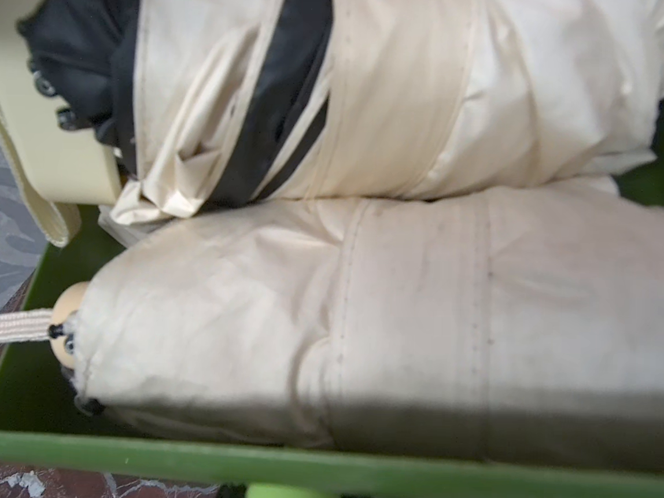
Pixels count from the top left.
[request] Depth reading at the point at (350, 139)?
A: 158 mm
B: 282 mm
C: 89 mm
[reply] C
[request] Compare the depth of the point at (11, 269) and the point at (524, 22); which is closer to the camera?
A: the point at (524, 22)
B: the point at (11, 269)
[reply] A
[request] Checking: how far is the point at (272, 81) from my camera right now?
A: 12 mm
B: 23 mm
C: 78 mm
D: 42 mm
[reply] C
[request] Estimate the camera's range to the point at (253, 93).
A: 120 mm
B: 78 mm
[reply] B
[request] I'd like the distance from the camera to the point at (133, 270).
A: 13 mm
B: 47 mm
C: 90 mm
D: 24 mm
[reply] C
[request] how far the point at (436, 84) from the point at (11, 269)
A: 1100 mm
B: 1943 mm
C: 3433 mm
D: 623 mm
[reply] D
[request] How far from the camera would you say the point at (436, 84) is?
A: 16 mm
B: 49 mm
C: 28 mm
D: 87 mm
[reply] D
